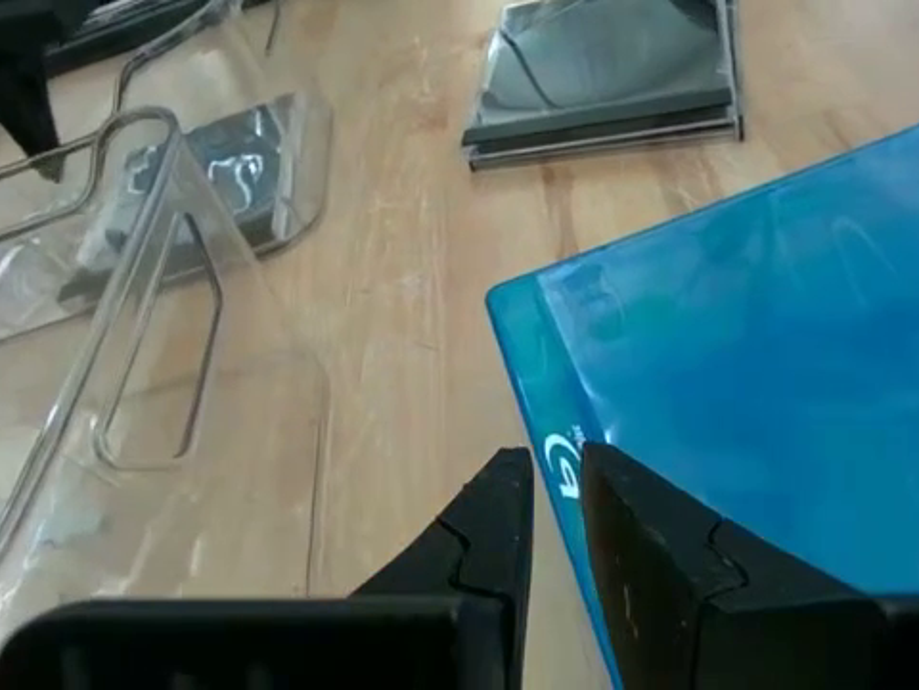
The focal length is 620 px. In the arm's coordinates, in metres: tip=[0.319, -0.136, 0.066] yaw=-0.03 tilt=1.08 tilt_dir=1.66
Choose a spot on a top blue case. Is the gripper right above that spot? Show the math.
Top blue case: at (544, 432)
Spot straight below the gripper: (594, 602)
Gap right in the picture ≈ -0.006 m
Gap up in the picture ≈ 0.029 m
Picture right, in the arm's axes = (cos(yaw), sin(yaw)) = (cos(-0.03), sin(-0.03)) = (1.000, -0.030)
Picture up, in the arm's axes = (-sin(yaw), cos(yaw)) = (0.030, 1.000)
Move = gap right · picture right + gap up · picture up = -0.006 · (1.000, -0.030) + 0.029 · (0.030, 1.000) = (-0.005, 0.029) m
Target = tip + move = (0.319, -0.136) + (-0.005, 0.029) = (0.314, -0.107) m
Distance to move = √((-0.005)² + 0.029²) = 0.029 m
Lined up (within 0.02 m)? 0.029 ≥ 0.02, so no
